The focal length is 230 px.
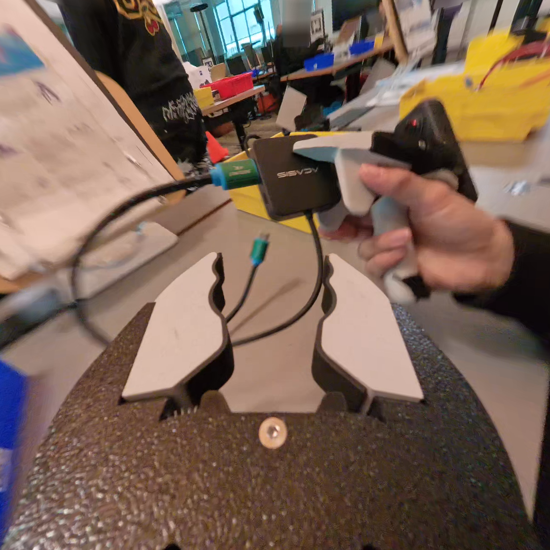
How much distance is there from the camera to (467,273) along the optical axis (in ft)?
0.583

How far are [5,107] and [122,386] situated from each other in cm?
49.4

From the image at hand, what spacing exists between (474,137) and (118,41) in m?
1.454

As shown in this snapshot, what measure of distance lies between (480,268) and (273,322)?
212 millimetres

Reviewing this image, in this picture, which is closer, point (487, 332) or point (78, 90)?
point (487, 332)

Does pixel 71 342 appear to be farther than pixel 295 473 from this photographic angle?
Yes

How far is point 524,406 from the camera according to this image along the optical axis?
0.190 meters

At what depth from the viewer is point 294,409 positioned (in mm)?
223

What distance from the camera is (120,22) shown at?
3.286ft

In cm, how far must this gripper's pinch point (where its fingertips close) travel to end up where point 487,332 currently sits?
24.8

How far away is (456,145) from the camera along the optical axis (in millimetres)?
214

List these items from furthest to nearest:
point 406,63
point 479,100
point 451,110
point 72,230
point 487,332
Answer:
point 406,63, point 451,110, point 479,100, point 72,230, point 487,332

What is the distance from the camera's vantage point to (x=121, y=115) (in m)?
0.399

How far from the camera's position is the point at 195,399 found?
0.216 feet

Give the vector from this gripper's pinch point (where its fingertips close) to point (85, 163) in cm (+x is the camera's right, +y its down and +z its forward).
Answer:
(-29.9, -16.5, 22.2)

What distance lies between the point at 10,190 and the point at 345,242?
48.8cm

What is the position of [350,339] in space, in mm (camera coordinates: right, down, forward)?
(24, 21, 75)

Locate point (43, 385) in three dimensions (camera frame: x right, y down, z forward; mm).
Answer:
(-303, 144, 302)

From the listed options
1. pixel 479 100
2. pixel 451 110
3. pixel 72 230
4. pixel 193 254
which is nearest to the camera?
pixel 72 230

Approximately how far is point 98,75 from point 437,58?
3.726 m

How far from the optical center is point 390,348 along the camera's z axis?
0.072 m

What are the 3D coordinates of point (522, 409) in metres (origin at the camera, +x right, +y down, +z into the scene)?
(0.203, 0.110, 0.189)

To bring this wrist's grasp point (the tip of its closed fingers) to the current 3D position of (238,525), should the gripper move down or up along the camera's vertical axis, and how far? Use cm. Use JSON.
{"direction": "down", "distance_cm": 5.2}

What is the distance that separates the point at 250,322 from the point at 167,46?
1.601 meters

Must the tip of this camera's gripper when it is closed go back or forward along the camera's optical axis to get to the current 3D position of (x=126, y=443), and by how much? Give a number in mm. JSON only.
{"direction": "back", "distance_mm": 93}

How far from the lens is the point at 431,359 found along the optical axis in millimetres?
69

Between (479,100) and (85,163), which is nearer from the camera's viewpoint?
(85,163)
